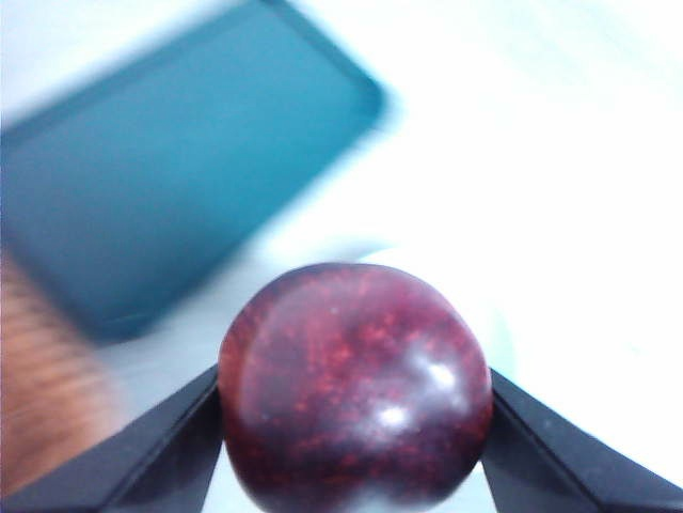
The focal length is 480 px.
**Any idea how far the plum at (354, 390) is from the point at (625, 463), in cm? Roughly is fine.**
approx 4 centimeters

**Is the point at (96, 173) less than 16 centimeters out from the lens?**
no

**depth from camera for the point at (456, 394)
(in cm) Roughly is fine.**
The depth is 9 centimeters.

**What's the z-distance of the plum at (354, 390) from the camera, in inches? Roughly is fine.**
It's roughly 3 inches from the lens.

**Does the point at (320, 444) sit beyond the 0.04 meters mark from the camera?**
yes

